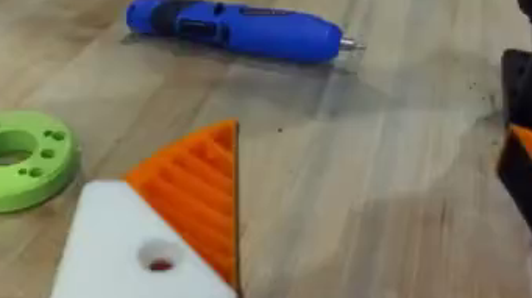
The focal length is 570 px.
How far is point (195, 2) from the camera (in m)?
0.544
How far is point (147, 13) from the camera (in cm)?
53.9
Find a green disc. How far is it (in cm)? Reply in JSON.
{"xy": [11, 155], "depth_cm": 41.2}
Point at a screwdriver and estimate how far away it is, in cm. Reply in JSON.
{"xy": [272, 33], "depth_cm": 51.3}
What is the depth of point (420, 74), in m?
0.538
